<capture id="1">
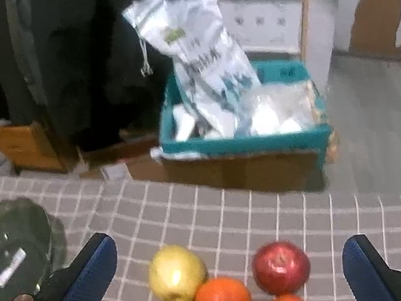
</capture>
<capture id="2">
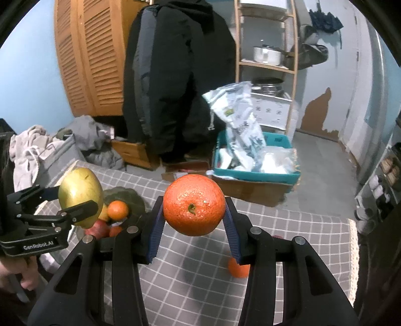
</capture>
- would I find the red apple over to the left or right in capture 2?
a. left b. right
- a.
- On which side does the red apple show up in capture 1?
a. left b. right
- b.
